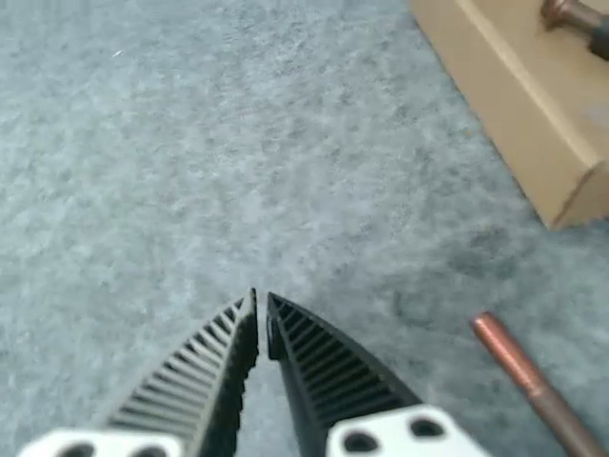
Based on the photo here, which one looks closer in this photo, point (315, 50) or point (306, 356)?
point (306, 356)

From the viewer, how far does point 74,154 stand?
9.43 inches

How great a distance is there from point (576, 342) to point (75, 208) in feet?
0.755

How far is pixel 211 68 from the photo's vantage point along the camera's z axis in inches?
9.65

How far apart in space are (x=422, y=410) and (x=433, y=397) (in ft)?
0.275

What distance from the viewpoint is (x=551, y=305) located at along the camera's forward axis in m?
0.155

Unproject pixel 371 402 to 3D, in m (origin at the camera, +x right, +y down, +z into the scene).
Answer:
(0.013, 0.032, 0.082)

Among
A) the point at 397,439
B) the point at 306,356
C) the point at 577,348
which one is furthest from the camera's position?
the point at 577,348

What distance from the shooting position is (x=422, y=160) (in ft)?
0.621

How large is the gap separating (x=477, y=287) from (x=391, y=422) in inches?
4.09

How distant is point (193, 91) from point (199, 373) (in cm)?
18.9

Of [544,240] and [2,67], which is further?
[2,67]

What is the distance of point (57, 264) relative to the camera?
20.6 cm

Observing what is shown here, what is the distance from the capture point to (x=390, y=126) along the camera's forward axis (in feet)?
0.661

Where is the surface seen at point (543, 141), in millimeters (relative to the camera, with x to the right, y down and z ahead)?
(83, -32, 149)

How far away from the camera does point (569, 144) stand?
0.136 metres

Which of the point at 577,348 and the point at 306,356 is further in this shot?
the point at 577,348

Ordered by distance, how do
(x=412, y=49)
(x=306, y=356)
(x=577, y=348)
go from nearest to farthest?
(x=306, y=356)
(x=577, y=348)
(x=412, y=49)

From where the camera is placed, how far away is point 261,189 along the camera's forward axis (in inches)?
7.96

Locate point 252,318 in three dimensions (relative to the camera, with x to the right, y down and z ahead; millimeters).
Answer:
(-13, 23, 114)

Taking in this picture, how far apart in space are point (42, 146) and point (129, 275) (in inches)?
4.29

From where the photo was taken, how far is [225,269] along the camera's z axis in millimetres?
188

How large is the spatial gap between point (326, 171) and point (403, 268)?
58mm
